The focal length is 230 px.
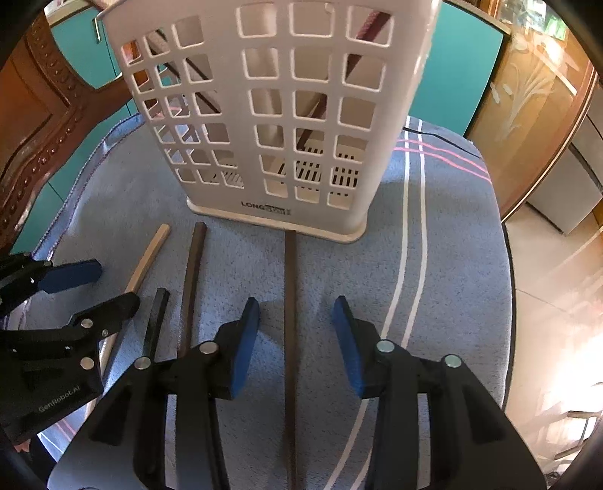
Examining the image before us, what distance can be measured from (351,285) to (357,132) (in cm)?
8.4

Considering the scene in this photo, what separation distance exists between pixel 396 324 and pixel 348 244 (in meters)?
0.058

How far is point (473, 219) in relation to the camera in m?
0.141

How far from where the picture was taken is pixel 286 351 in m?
0.113

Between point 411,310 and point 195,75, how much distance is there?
0.161 m

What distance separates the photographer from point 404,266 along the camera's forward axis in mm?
132

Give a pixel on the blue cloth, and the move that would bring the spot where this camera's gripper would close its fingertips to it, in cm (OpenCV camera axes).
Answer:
(452, 264), offset (9.9, -2.4, -0.2)

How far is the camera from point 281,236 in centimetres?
14.9

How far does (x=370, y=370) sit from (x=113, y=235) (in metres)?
0.199

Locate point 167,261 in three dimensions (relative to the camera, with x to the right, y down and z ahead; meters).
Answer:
(-0.089, 0.011, 0.140)

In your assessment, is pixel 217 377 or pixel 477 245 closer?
pixel 217 377

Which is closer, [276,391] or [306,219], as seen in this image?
[276,391]

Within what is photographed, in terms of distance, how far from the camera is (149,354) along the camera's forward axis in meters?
0.106

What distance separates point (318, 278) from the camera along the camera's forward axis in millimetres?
134

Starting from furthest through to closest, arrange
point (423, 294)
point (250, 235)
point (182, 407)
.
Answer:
1. point (250, 235)
2. point (423, 294)
3. point (182, 407)

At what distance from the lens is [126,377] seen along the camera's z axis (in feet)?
0.182

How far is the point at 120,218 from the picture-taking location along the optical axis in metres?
0.152

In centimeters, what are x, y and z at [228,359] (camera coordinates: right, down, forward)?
(-2.6, 4.2, 7.5)
